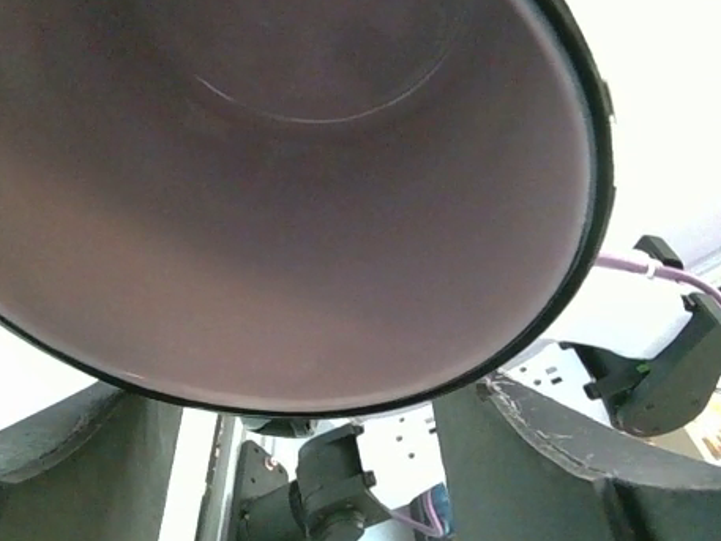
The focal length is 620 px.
<question>Where along the depth axis is the spot at <134, 295>, counting from the camera (centimetres)? Tell me briefly.</question>
<answer>The spot at <134, 295> is at a depth of 11.6 centimeters.</answer>
<question>Give the depth of the spot at <158, 338> relative to the camera. Report lengths in centimetres. Tell me briefly.</question>
<answer>The depth at the spot at <158, 338> is 11.4 centimeters.</answer>
<question>Give me the direct distance from the spot at <158, 338> to the spot at <516, 494>. Report lengths in centimetres. Answer in a sentence.</question>
<answer>The actual distance between the spot at <158, 338> and the spot at <516, 494> is close to 6.8 centimeters.</answer>
<question>farther from camera: the spot at <516, 494> or the spot at <202, 341>? Answer in a sentence.</question>
<answer>Between the spot at <516, 494> and the spot at <202, 341>, the greater distance from the camera belongs to the spot at <202, 341>.</answer>
